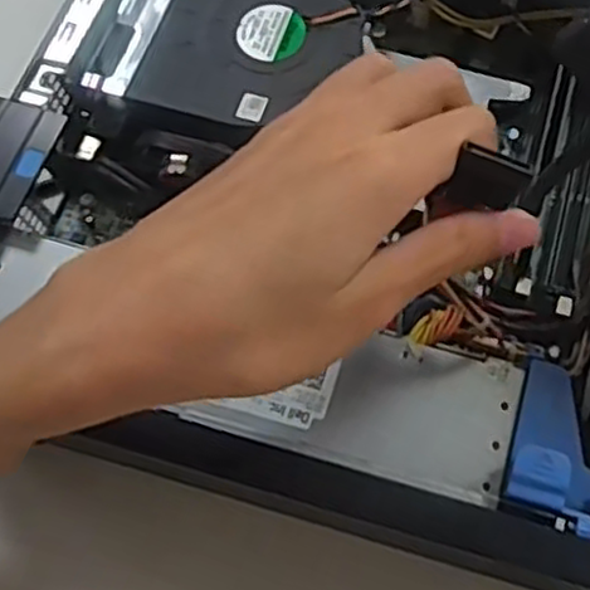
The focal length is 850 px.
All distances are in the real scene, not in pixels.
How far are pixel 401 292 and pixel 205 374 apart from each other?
2.37 inches

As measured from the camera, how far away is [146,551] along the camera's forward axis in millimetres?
427

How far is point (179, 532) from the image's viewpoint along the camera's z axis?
1.410ft

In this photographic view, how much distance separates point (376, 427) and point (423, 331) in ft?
0.135

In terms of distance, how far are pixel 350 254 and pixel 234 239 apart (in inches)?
1.26

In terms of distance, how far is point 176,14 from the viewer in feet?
1.348

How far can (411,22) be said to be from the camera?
18.09 inches

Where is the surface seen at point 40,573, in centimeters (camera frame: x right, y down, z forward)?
(-10.8, 11.8, 41.7)

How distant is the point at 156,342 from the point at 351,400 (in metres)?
0.120

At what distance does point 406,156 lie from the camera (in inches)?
9.48

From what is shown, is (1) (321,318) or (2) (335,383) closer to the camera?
(1) (321,318)

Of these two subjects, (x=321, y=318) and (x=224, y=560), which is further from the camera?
(x=224, y=560)

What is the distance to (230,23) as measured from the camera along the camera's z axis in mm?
404

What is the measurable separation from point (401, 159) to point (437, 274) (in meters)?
0.039

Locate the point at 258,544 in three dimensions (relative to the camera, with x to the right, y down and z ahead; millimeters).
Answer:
(-15, 115, 432)

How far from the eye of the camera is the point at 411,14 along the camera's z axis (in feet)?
1.505

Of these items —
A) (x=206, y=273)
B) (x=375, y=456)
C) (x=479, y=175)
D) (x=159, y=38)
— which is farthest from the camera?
(x=159, y=38)

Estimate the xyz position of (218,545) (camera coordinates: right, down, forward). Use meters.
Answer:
(-0.033, 0.114, 0.431)

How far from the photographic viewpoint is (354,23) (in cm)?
39.9

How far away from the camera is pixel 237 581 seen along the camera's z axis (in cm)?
42.8

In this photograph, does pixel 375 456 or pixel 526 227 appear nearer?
pixel 526 227

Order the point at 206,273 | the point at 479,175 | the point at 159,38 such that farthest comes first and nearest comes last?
the point at 159,38
the point at 479,175
the point at 206,273
